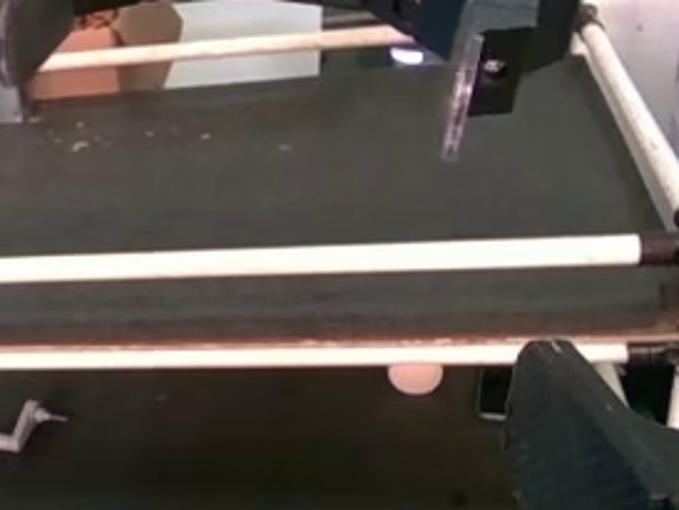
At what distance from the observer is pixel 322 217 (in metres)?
1.300

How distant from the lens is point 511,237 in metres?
1.218

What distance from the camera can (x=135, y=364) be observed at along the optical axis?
114.2 cm

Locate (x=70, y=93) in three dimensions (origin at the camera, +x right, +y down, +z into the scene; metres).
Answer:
(-0.450, -0.273, 1.787)

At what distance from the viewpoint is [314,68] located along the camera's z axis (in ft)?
5.922

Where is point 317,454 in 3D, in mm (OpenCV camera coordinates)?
(-36, 286, 1570)

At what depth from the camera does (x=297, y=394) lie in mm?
1691

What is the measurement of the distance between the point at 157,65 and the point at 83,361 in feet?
2.629

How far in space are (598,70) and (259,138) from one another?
1.563 feet

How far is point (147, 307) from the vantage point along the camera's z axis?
45.99 inches

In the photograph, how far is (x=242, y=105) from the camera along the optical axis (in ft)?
5.440

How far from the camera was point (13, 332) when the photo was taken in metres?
1.147

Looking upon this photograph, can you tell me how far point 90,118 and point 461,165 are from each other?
1.962 ft

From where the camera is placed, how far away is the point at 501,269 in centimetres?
118.9

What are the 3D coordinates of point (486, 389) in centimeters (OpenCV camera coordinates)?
(21.6, 21.0, 175.0)
